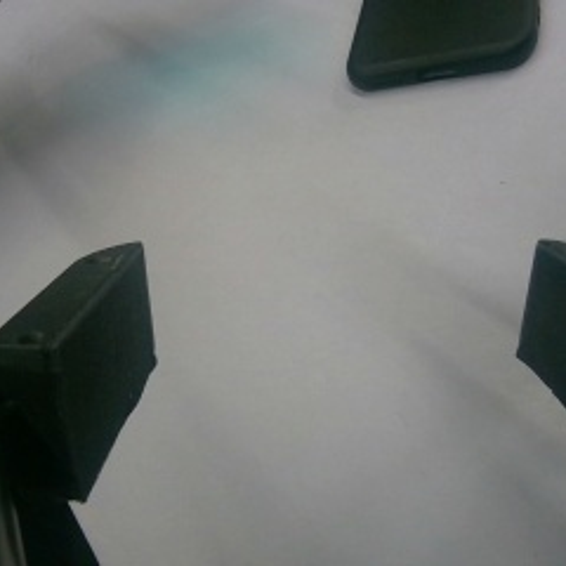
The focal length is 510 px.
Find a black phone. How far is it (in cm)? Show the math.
Pixel: (425, 41)
Endpoints: (352, 45), (534, 45)
Span in pixels = 534 - 352 = 182 px
Real span ≈ 7.6 cm
Depth = focal length * real span / span in pixels = 510 * 7.6 / 182 = 21.3 cm
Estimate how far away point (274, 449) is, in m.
0.166
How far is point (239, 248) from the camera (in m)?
0.214
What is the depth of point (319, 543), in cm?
14.6
